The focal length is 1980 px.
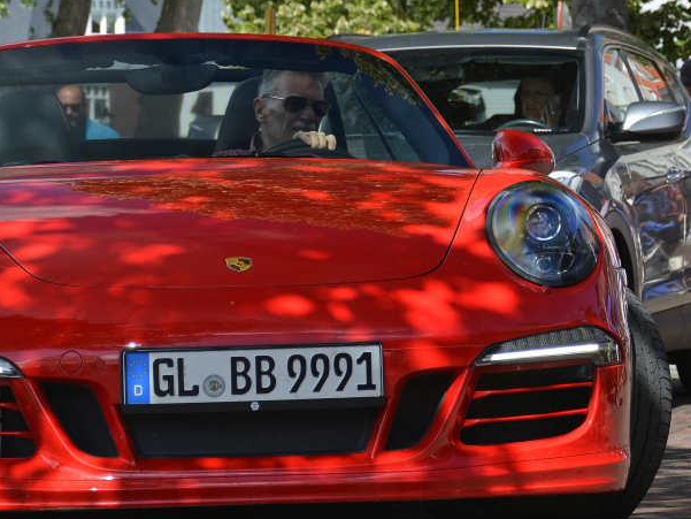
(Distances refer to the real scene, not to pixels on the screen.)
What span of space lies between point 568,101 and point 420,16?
40.9 metres

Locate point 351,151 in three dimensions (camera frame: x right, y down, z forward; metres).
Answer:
(0.02, -0.32, 5.87)

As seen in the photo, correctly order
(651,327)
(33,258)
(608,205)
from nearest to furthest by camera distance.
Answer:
(33,258)
(651,327)
(608,205)

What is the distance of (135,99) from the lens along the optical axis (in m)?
5.85

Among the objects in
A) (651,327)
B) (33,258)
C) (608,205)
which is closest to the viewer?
(33,258)

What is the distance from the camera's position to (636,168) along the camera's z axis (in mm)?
8652

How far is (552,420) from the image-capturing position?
472 cm

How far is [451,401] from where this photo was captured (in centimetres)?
458

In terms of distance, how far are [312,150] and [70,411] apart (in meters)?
1.51

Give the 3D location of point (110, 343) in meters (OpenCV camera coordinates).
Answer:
(-0.53, 0.19, 4.47)

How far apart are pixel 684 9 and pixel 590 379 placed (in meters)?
27.6

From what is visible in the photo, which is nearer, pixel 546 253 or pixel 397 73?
pixel 546 253

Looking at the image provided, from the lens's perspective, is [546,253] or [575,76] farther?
[575,76]

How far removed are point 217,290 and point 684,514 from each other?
2.00 meters

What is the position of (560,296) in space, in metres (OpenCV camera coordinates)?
(0.51, 0.09, 4.73)

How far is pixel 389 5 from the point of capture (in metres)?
48.8

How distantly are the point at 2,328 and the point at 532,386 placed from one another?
48.8 inches

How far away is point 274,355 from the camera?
4.48 m

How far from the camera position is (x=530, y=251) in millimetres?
4806

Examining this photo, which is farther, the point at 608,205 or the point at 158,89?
the point at 608,205

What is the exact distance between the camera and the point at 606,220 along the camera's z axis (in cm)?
805

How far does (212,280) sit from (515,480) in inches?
33.2

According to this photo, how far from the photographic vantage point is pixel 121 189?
16.7 feet
